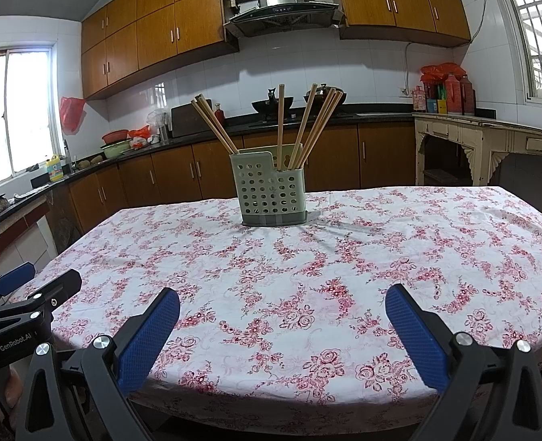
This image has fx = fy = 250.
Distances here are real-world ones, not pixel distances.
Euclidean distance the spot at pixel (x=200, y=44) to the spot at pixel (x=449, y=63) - 2.11 m.
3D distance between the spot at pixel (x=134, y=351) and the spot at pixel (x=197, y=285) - 0.28 m.
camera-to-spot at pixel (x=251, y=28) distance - 1.56 m.
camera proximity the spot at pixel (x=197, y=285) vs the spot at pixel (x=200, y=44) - The spot at pixel (x=197, y=285).
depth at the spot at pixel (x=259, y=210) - 0.47 m.
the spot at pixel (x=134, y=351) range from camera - 0.07 m.
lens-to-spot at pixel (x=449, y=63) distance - 1.42 m.
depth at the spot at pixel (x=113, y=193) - 1.76 m.
